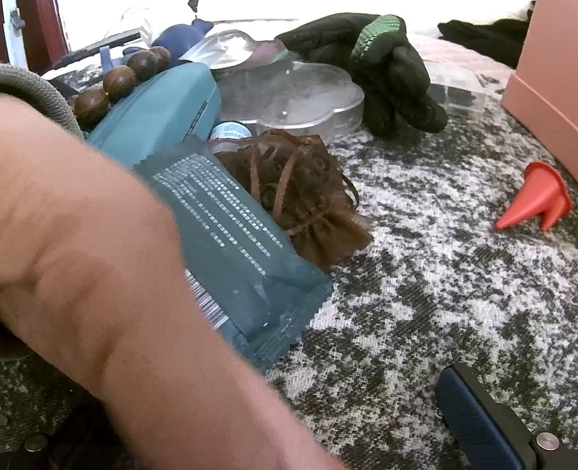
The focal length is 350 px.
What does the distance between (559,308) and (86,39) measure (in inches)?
35.09

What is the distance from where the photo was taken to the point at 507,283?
0.127 m

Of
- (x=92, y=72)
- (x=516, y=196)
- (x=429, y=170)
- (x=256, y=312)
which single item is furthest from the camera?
(x=92, y=72)

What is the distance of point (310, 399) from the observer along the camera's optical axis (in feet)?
0.325

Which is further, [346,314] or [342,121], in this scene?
[342,121]

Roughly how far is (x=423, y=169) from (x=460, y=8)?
1.489 ft

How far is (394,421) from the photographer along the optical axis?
0.093m

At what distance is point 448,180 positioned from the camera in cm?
17.2

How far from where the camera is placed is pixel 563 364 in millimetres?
99

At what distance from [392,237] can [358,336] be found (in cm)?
4.9

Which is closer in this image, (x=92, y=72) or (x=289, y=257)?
(x=289, y=257)

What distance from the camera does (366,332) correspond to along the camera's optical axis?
11.4cm

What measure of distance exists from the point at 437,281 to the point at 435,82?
0.165 meters

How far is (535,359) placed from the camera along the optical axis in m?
0.102

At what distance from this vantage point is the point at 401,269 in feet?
0.434

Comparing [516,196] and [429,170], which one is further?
[429,170]

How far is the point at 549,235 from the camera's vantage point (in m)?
0.148

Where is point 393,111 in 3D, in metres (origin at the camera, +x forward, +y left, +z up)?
(0.193, -0.062, 0.075)

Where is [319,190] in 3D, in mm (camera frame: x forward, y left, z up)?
(145, -13, 18)

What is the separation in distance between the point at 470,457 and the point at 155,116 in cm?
16.9

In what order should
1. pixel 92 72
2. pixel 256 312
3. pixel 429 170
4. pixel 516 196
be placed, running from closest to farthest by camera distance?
1. pixel 256 312
2. pixel 516 196
3. pixel 429 170
4. pixel 92 72

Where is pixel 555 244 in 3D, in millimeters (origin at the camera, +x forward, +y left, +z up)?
(140, -136, -2)

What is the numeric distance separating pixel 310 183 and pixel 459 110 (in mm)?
159
